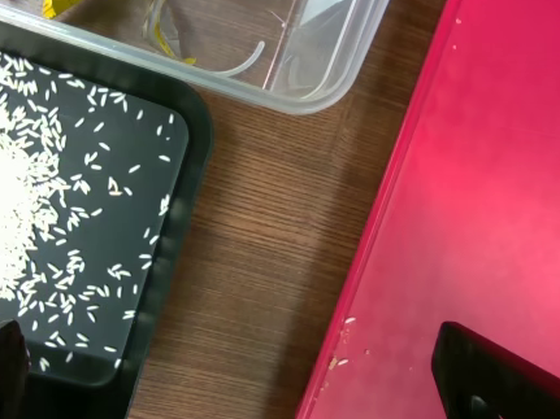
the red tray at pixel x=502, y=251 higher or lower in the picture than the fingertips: higher
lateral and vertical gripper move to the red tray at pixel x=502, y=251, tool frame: 17 centimeters to the right / 7 centimeters down
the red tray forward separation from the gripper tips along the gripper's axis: 15 centimeters
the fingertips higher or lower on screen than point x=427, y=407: higher
